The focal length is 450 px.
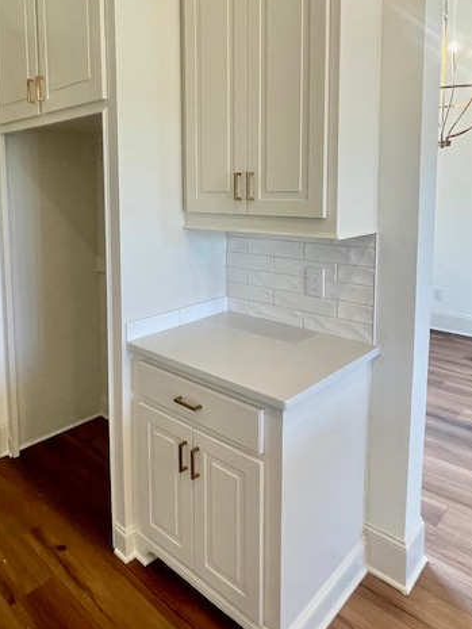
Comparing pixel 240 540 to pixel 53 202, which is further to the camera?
pixel 53 202

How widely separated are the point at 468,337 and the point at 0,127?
4.37 metres

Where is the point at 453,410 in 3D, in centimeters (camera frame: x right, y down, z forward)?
(135, 56, 334)

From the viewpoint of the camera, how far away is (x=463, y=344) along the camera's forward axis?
4540 mm

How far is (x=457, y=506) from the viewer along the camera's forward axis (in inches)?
97.7

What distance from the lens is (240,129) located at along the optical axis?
62.1 inches

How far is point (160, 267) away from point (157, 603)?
122 centimetres

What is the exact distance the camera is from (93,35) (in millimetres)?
1480

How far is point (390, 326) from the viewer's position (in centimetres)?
177

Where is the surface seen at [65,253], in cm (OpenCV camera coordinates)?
(-104, -38, 259)

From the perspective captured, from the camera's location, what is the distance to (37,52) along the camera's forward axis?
5.67 feet

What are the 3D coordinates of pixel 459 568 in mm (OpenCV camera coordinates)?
(834, 948, 2143)

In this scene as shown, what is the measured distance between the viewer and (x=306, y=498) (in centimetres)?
157

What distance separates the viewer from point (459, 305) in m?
4.71

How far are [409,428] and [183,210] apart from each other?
1.16 meters

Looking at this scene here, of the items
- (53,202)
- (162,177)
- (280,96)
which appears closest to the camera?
(280,96)

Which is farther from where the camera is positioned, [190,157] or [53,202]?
[53,202]

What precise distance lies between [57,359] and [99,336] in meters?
0.34

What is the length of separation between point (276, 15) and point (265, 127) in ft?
1.19

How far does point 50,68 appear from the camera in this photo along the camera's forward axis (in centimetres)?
168

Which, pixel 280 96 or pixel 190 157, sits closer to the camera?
pixel 280 96

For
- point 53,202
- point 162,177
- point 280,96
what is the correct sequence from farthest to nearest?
1. point 53,202
2. point 162,177
3. point 280,96

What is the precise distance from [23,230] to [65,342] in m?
0.75
